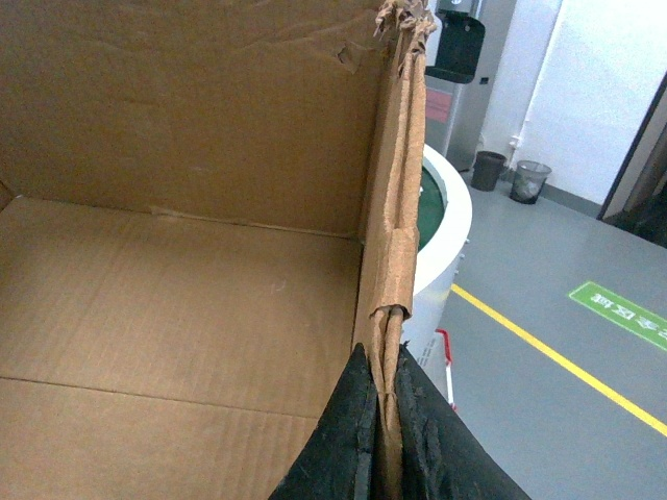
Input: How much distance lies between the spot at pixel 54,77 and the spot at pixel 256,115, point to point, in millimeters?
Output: 121 mm.
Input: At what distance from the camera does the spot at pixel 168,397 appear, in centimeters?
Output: 25.7 cm.
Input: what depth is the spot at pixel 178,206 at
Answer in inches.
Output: 13.2 in.
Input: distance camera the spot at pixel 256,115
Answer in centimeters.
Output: 25.3 cm.
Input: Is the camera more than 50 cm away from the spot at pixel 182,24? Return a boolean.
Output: False
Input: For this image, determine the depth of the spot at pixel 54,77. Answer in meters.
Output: 0.247 m.
